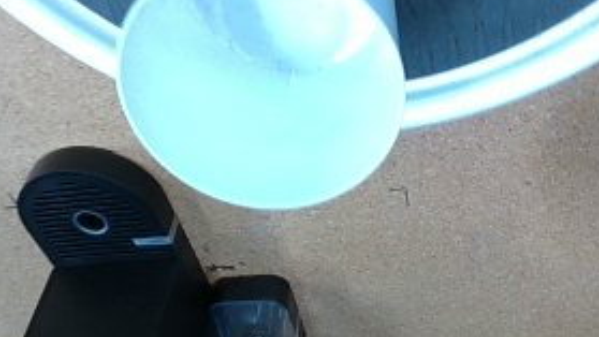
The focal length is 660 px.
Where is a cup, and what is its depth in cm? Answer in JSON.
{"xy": [260, 78], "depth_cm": 22.8}
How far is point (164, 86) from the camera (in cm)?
18.8
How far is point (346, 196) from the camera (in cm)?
54.7
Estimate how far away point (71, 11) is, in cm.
23.9
